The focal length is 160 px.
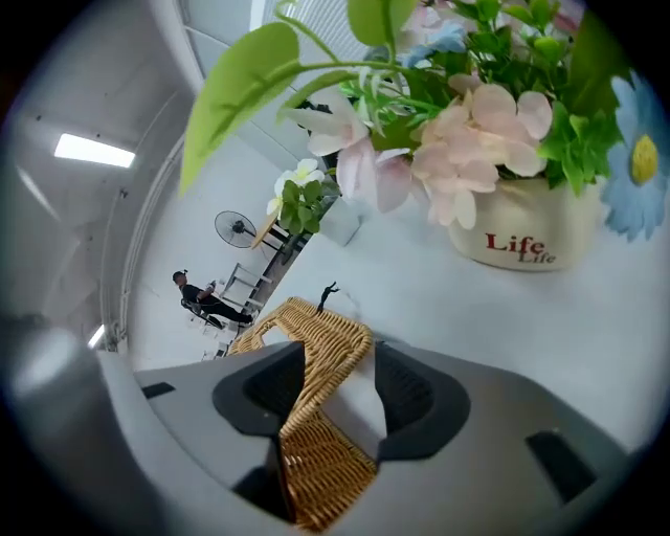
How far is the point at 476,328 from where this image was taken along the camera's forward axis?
94 mm

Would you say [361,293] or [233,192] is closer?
[361,293]

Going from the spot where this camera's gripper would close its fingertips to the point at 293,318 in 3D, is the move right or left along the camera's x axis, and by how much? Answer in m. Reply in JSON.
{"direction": "left", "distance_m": 0.050}

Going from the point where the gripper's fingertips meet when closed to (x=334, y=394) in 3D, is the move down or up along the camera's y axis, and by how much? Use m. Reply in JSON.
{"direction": "down", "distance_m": 0.086}

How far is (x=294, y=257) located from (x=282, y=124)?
6.490 feet

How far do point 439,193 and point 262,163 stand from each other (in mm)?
3492

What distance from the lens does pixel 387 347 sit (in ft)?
0.32

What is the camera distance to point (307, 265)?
35.2cm

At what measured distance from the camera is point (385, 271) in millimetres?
189

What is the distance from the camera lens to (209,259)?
2.77 m

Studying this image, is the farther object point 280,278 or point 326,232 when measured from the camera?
point 280,278

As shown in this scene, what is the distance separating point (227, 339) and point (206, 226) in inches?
105.37

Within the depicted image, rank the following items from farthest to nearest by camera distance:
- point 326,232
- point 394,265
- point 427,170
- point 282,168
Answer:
point 282,168 → point 326,232 → point 394,265 → point 427,170

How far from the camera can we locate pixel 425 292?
0.460 feet

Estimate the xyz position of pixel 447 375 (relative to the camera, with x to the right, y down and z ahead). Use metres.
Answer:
(0.049, 0.050, 0.055)

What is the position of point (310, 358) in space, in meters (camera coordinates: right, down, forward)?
(-0.024, 0.080, 0.124)

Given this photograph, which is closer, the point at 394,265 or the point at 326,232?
the point at 394,265

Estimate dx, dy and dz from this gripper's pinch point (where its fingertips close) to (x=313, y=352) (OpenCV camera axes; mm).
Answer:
(-15, 23, 22)

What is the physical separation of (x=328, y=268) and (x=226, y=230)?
9.322 feet

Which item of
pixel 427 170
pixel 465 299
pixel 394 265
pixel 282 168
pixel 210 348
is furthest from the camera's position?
pixel 210 348

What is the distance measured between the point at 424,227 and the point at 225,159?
11.906ft

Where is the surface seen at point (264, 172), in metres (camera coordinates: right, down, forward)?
(-1.435, -1.805, 2.627)

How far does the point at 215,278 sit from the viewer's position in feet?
9.61

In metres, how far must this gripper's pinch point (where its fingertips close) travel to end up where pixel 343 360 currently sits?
0.02

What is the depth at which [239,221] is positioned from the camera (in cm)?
234.3

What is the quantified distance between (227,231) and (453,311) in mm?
3048

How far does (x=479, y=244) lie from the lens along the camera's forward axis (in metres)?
0.09
